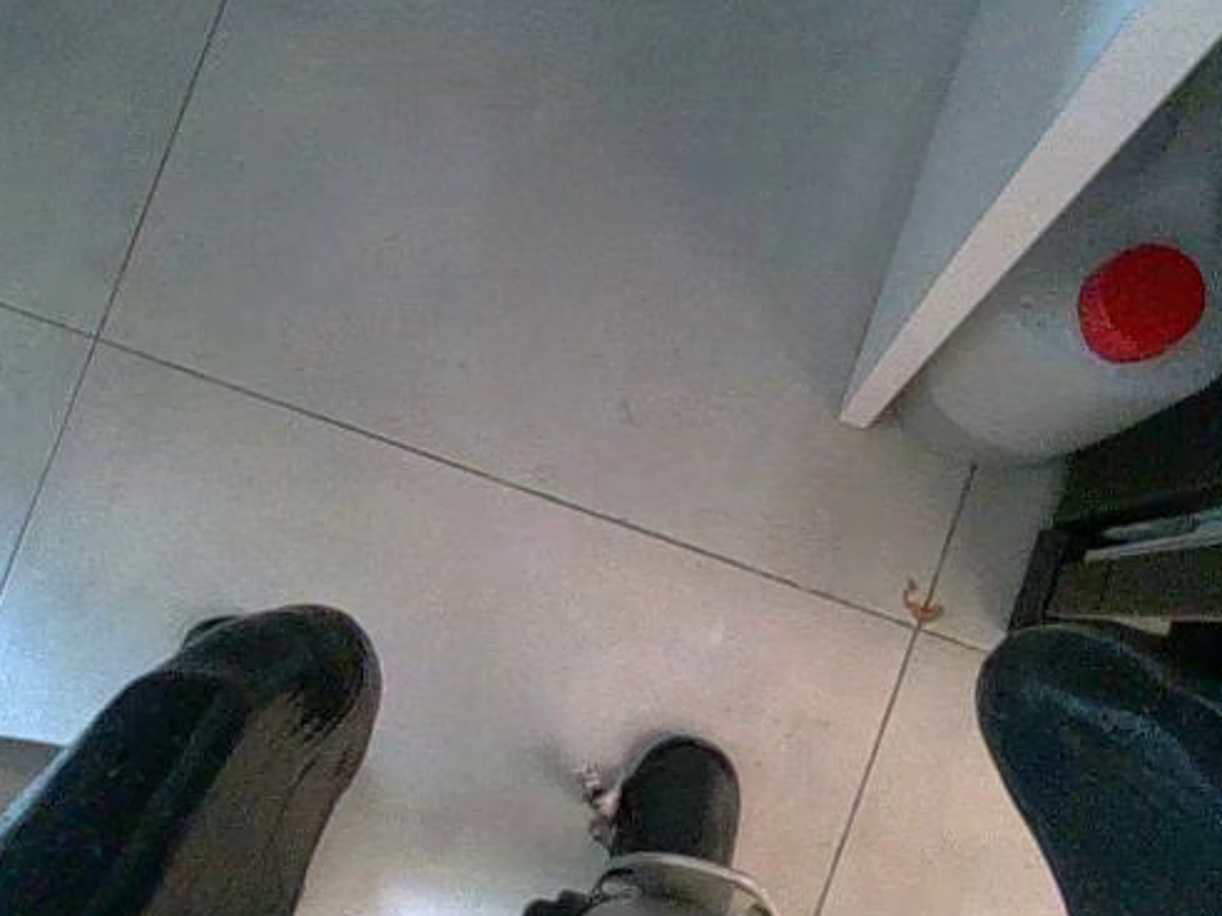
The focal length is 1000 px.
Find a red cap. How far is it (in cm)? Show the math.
Position in the image: (1126, 312)
Endpoints: (1124, 250), (1159, 356)
Size in pixels = √((1159 - 1124)² + (356 - 250)²) = 112 px
Actual size ≈ 4.6 cm
Depth = focal length × actual size / size in pixels = 1000 × 4.6 / 112 = 41.1 cm
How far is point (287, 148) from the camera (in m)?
0.673
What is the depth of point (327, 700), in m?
0.091
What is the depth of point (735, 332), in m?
0.635
